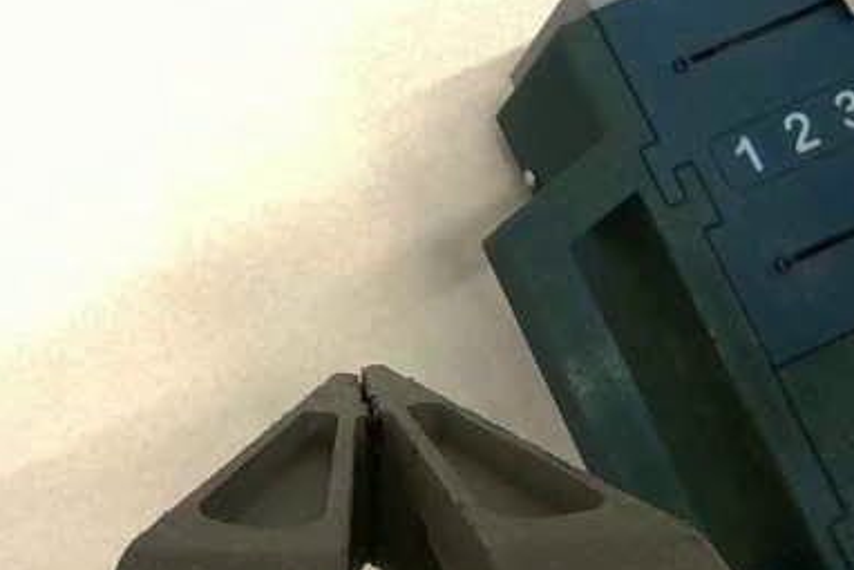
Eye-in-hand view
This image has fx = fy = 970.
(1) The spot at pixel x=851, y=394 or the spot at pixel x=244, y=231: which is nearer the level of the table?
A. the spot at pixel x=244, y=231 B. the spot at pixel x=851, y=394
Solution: A. the spot at pixel x=244, y=231
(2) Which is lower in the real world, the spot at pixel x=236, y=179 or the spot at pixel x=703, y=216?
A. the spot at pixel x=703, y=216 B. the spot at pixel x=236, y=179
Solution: B. the spot at pixel x=236, y=179
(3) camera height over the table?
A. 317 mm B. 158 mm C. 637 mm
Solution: A. 317 mm
